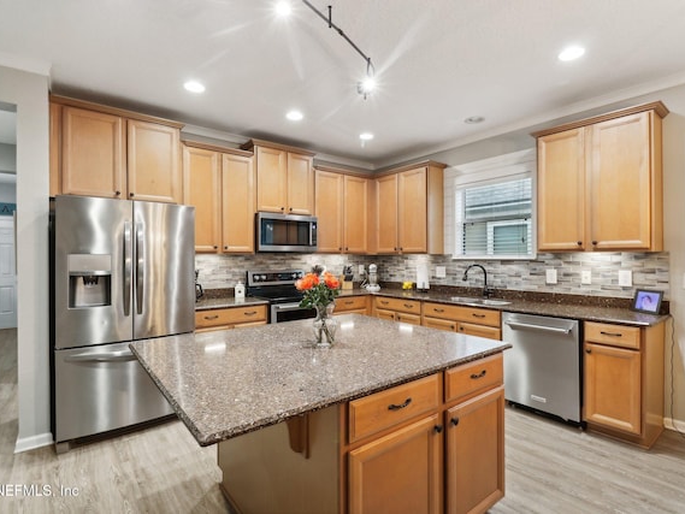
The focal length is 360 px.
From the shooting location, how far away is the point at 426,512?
5.06 ft

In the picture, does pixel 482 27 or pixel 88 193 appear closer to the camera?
pixel 482 27

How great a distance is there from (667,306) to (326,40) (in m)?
3.20

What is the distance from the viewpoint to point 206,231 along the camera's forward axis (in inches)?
142

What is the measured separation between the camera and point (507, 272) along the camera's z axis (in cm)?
390

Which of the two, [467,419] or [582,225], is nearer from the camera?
[467,419]

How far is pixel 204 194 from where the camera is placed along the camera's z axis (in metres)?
3.58

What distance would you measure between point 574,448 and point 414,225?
2.67 meters

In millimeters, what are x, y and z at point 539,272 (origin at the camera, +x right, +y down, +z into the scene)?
(1935, 154, 3653)

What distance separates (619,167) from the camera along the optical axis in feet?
9.53

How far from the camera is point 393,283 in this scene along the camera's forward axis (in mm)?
5198

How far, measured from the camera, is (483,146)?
412cm

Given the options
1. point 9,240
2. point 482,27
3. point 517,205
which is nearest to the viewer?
point 482,27

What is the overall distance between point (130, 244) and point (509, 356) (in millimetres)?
3248

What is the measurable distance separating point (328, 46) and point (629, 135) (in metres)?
2.37

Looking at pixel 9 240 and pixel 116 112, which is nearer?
pixel 116 112

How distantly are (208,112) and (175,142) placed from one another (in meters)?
0.43

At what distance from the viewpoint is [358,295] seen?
4.47 metres

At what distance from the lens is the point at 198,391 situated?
123 cm

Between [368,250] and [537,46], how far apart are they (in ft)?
10.0

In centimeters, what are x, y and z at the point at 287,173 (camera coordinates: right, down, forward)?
(-64, -95, 415)

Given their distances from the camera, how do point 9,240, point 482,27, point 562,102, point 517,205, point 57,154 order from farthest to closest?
point 9,240, point 517,205, point 562,102, point 57,154, point 482,27

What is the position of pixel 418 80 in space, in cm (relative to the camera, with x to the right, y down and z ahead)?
(58, -136, 283)
